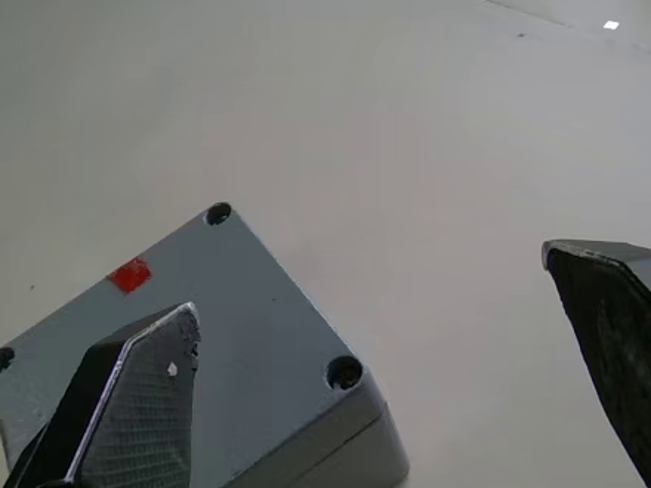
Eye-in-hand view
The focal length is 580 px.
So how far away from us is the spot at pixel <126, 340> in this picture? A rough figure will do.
8cm or so.

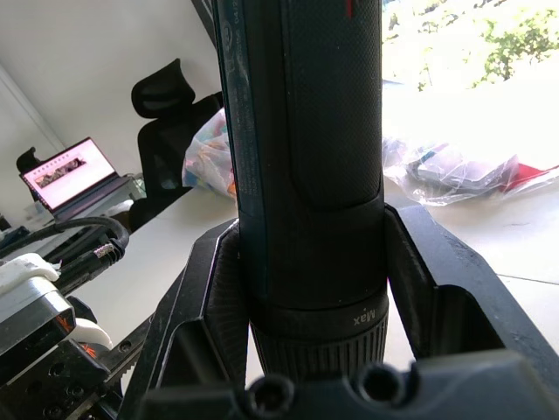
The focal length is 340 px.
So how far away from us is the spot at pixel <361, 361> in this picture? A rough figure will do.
9cm or so.

